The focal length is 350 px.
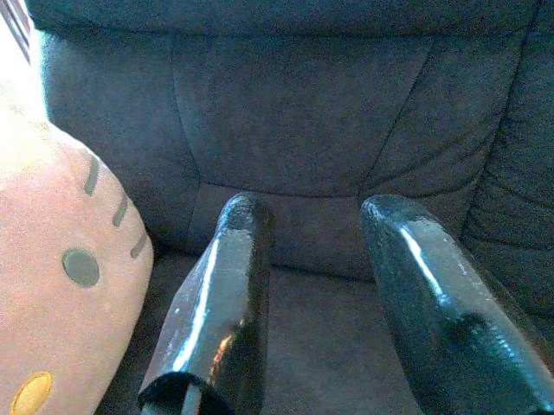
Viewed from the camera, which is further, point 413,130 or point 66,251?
point 413,130

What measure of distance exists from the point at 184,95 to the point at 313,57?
6.32 inches

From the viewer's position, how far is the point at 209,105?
1.367ft

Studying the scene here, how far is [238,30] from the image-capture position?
0.393 m

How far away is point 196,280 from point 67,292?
255 millimetres

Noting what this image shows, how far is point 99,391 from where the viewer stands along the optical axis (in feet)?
0.984

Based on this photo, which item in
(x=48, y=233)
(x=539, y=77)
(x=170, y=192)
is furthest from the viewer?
(x=170, y=192)

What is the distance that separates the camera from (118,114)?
0.449 m

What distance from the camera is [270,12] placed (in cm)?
36.9

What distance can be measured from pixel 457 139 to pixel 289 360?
306mm

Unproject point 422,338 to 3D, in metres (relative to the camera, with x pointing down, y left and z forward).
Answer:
(0.025, -0.028, 0.064)

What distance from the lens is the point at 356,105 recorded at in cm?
37.9

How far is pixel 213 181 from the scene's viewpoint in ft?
1.490

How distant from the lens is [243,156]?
42.7 centimetres

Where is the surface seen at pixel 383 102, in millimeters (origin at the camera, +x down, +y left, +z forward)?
(-111, -122, 373)

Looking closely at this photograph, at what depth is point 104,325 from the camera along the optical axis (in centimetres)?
30.1

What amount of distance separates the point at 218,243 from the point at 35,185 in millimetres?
250

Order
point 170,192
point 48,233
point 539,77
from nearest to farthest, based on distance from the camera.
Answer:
point 48,233 < point 539,77 < point 170,192

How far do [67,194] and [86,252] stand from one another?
51mm

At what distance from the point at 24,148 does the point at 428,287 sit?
296mm

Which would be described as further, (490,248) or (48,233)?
(490,248)

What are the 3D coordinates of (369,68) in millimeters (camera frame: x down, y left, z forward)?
(-145, -104, 367)
